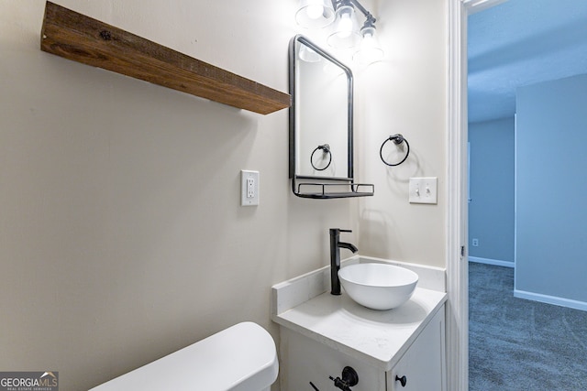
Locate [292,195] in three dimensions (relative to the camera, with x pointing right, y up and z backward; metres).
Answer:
(-0.01, 0.00, -1.08)

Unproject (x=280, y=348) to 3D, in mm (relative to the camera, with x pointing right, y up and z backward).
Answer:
(-51, -582, -1019)

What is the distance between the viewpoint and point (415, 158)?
131 centimetres

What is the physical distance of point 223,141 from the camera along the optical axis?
85 centimetres

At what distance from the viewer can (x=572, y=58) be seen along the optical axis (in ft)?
7.87

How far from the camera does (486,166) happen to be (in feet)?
14.2

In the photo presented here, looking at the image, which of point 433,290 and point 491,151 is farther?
point 491,151

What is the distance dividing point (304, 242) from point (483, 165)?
176 inches

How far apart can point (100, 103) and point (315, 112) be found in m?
0.82

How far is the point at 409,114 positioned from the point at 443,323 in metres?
0.98

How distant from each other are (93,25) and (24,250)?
0.45 metres

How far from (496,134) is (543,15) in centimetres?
282

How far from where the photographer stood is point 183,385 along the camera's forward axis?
21.9 inches

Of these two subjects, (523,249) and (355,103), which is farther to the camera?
(523,249)

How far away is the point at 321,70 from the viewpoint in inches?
48.3

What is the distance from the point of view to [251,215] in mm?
932

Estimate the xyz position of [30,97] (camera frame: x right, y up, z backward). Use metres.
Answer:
(-0.52, 0.19, -0.53)

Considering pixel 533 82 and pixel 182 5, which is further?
pixel 533 82

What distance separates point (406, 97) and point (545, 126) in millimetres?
2567

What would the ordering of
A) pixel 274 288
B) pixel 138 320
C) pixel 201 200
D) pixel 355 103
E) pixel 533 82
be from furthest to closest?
pixel 533 82
pixel 355 103
pixel 274 288
pixel 201 200
pixel 138 320

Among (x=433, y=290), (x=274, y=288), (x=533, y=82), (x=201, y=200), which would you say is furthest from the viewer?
(x=533, y=82)

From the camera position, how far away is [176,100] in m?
0.75

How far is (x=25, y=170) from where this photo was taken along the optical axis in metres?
0.52
